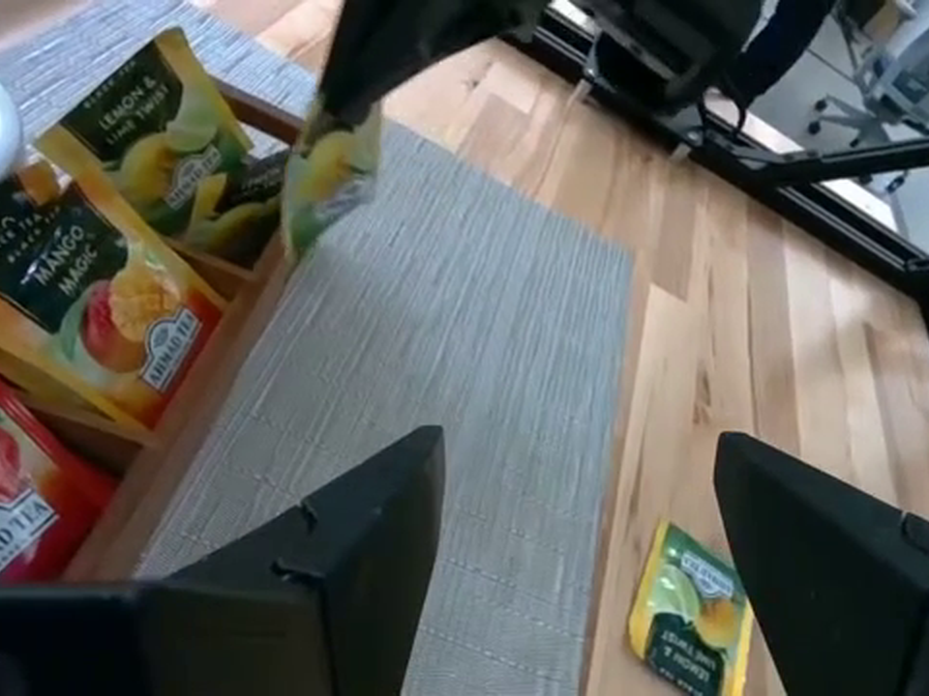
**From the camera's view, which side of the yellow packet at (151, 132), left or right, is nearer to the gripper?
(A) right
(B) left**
(A) right

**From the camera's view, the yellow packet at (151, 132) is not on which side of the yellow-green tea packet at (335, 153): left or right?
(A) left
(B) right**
(B) right

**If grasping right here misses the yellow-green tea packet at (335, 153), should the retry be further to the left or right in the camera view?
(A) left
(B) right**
(A) left

